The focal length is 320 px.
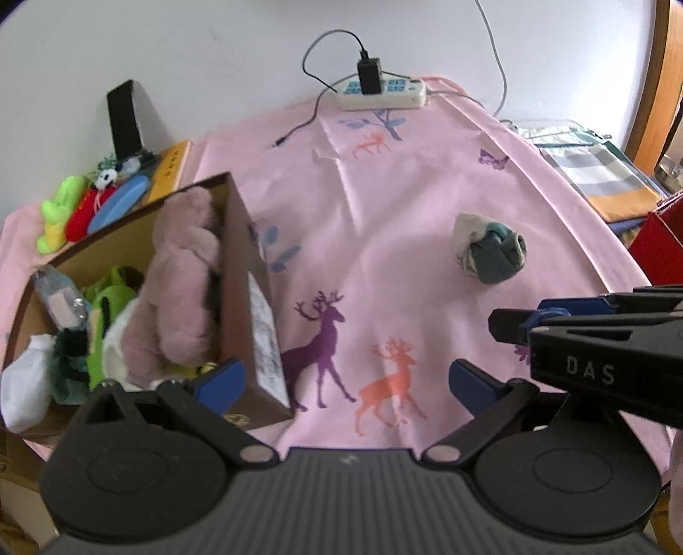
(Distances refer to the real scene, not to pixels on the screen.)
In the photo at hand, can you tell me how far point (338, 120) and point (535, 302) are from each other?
1.499 ft

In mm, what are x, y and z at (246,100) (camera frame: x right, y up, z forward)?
(-218, 380, 556)

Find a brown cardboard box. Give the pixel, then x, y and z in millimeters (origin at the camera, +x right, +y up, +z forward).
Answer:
(250, 299), at (-75, -12, 228)

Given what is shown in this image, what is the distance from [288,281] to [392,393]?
0.156 metres

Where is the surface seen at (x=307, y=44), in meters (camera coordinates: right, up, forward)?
(-0.088, 0.474, 0.494)

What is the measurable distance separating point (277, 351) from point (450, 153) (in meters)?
0.357

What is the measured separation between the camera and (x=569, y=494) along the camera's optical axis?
0.039 m

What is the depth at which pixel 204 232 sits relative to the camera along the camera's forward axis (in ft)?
0.701

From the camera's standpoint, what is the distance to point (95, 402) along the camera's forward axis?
6.8 centimetres

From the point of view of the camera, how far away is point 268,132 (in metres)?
0.538

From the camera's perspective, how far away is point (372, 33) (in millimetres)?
501

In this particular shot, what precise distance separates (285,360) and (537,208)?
0.334 m

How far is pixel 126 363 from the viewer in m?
0.173

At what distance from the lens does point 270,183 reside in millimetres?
434

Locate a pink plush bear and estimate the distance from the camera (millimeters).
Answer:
[182,282], 180 millimeters

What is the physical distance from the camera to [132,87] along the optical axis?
0.423 m

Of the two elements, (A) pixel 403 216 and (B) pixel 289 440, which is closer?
(B) pixel 289 440
